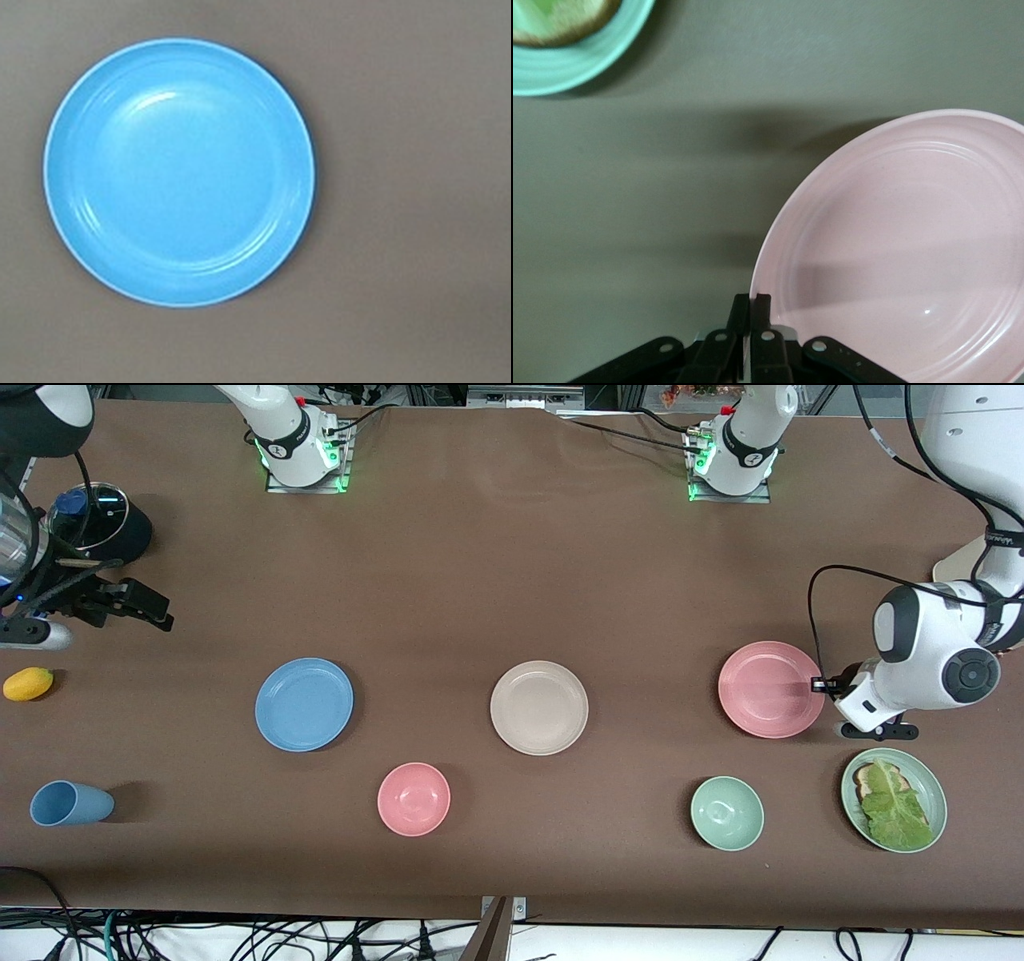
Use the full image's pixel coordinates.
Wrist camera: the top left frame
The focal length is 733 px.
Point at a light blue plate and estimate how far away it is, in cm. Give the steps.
Position in the image: (179, 174)
Edges: (44, 172), (313, 172)
Span in the image = 313 - 44 = 269 px
True span ≈ 20.0 cm
Distance = focal length * true span / span in the image = 733 * 20.0 / 269 = 54.5 cm
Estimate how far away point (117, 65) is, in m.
0.534
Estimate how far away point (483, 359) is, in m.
0.567
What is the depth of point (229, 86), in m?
0.541
